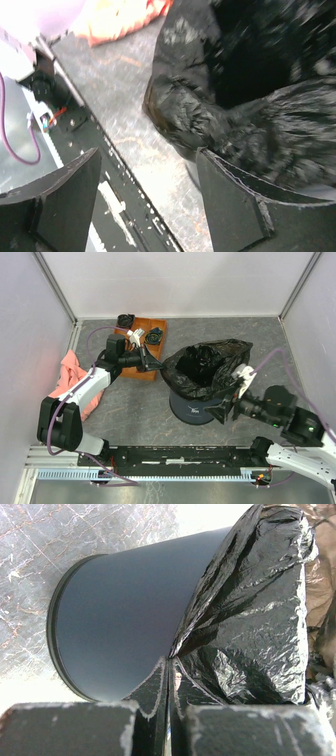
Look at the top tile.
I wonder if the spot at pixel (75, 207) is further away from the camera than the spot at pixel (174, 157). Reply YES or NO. NO
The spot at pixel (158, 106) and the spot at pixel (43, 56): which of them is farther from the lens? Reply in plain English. The spot at pixel (43, 56), it's more distant.
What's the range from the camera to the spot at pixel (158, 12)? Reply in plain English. It's 0.607 m away.
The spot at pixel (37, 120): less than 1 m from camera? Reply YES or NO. YES
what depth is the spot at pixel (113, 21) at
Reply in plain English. It's roughly 0.600 m from the lens.
